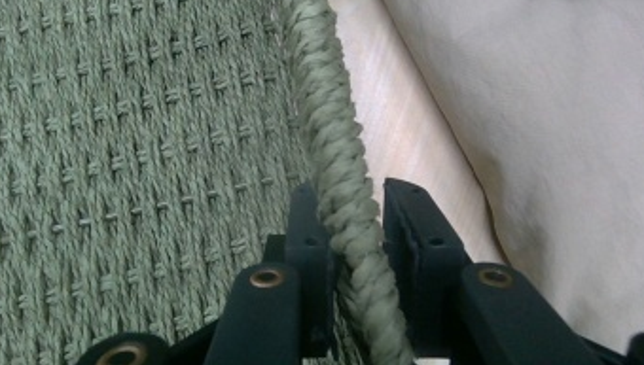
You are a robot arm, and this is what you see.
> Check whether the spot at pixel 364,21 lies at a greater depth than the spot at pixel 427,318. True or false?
True
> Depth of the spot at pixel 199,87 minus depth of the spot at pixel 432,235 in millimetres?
About 103mm
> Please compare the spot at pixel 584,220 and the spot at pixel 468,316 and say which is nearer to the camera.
The spot at pixel 468,316
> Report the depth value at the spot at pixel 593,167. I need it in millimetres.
About 191mm
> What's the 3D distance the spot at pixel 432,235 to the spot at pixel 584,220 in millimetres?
About 142mm
